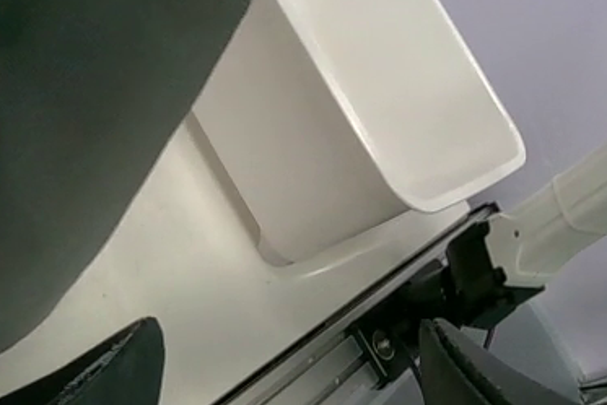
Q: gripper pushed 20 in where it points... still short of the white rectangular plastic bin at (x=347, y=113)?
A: nope
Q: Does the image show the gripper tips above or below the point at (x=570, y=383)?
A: above
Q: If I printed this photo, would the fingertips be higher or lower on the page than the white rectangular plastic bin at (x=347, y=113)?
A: lower
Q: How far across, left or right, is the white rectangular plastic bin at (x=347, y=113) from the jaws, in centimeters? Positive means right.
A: 2.4
